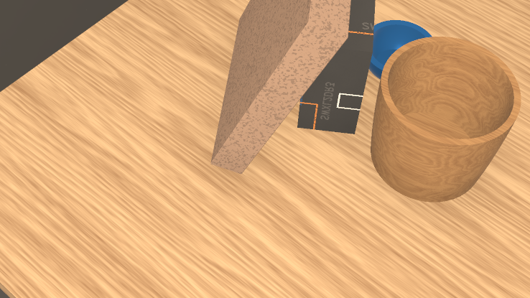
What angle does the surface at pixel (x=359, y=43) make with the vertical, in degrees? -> Around 90 degrees.
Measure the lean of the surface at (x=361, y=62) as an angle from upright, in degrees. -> Around 0 degrees.
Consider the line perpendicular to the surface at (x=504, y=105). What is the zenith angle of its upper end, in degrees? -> Around 88 degrees.
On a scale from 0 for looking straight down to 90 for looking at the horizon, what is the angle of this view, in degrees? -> Around 35 degrees.
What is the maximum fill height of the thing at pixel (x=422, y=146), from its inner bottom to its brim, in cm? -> Around 7cm.
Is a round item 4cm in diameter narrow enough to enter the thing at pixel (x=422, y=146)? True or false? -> True.
